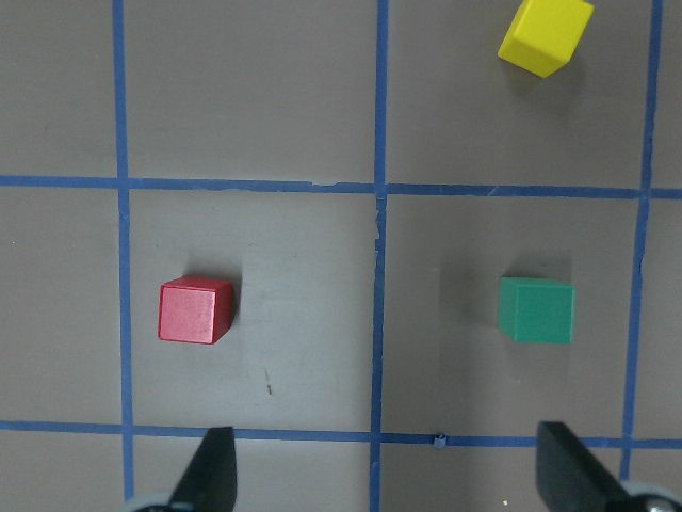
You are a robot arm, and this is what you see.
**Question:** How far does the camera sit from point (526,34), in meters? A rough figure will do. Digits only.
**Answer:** 0.39

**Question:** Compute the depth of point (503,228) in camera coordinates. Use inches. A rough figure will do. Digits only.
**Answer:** 18

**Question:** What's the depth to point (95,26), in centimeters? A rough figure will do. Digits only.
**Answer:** 44

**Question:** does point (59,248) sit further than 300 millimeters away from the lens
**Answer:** yes

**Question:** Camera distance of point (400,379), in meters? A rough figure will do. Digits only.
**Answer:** 0.47

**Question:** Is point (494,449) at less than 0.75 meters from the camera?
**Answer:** yes

